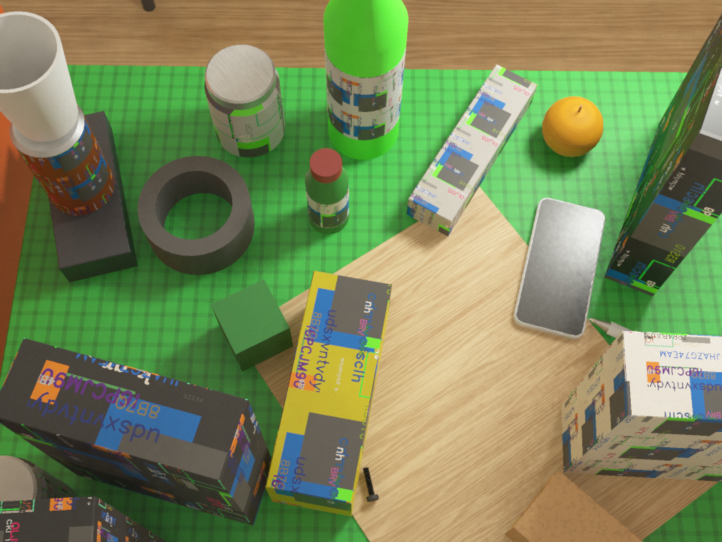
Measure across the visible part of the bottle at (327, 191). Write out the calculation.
Real size ~ 4.0 cm
Endpoints: (306, 191), (348, 191)
Size in pixels = 348 - 306 = 42 px
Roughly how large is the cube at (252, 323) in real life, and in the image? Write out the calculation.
Real size ~ 7.1 cm
Endpoints: (237, 292), (269, 357)
Size in pixels = sqrt((269 - 237)**2 + (357 - 292)**2) = 72 px
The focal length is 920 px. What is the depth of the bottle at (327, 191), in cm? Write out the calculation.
Distance = focal length * real size / size in pixels = 920 * 4.0 / 42 = 87.6 cm
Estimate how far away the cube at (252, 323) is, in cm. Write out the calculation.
Distance = focal length * real size / size in pixels = 920 * 7.1 / 72 = 90.7 cm
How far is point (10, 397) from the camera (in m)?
0.645
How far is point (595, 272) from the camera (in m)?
0.923
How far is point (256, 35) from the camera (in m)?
1.979
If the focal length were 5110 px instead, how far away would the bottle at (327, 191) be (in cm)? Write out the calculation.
Distance = focal length * real size / size in pixels = 5110 * 4.0 / 42 = 486.7 cm
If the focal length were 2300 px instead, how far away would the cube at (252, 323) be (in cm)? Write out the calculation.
Distance = focal length * real size / size in pixels = 2300 * 7.1 / 72 = 226.8 cm
